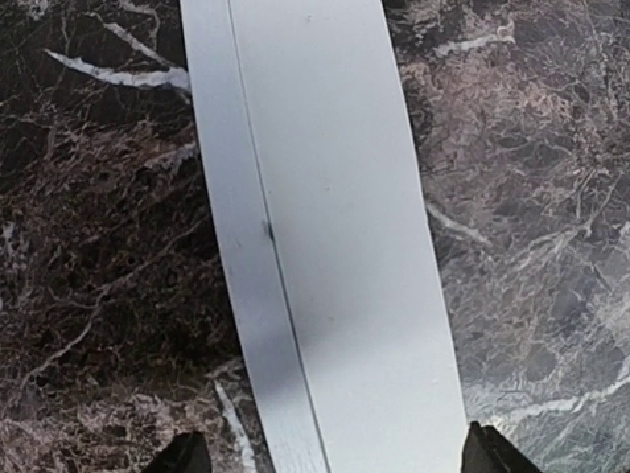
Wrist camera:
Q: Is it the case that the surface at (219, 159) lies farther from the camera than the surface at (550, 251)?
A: No.
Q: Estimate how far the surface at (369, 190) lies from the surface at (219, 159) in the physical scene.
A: It comes to 49 mm.
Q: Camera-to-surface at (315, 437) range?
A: About 142 mm from the camera.
